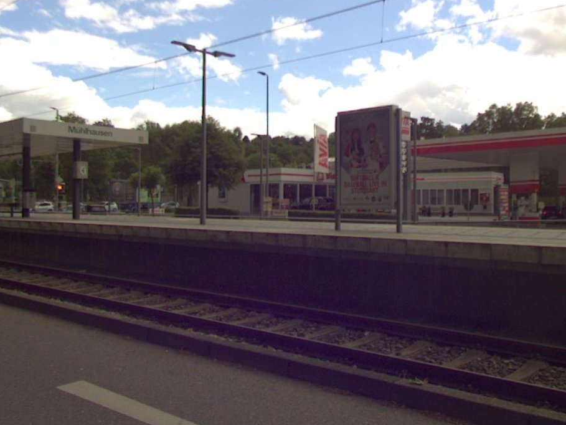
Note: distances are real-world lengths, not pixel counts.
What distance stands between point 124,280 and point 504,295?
7.99 m

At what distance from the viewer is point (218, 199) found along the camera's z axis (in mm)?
63666

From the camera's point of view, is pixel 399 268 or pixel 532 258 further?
pixel 399 268

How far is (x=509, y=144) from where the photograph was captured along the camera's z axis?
39.5 metres

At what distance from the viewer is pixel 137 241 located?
1273 cm

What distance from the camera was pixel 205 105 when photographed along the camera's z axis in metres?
15.0

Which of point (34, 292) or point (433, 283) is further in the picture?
point (34, 292)

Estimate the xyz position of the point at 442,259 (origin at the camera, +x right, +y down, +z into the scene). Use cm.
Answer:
(204, 58, 789)

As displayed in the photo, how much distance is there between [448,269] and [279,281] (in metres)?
3.27

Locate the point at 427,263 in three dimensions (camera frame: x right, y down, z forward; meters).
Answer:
(1.88, 0.63, 8.03)

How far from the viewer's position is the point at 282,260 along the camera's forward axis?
1069 centimetres

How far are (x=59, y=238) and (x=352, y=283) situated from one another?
375 inches

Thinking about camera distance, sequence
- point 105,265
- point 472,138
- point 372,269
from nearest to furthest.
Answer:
point 372,269
point 105,265
point 472,138

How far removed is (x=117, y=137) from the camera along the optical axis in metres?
19.3

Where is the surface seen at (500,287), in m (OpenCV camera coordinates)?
(2.83, 0.94, 8.01)

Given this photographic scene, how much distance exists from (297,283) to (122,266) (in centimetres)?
546

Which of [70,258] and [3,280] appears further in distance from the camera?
[70,258]

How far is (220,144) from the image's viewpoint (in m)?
46.3

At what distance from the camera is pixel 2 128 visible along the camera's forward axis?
1830 cm

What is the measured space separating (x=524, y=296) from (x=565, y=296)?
516 mm

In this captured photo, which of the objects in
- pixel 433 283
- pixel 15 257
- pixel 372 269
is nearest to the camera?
pixel 433 283

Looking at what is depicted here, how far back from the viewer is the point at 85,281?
41.4 ft

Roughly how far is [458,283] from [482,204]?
66.4 metres
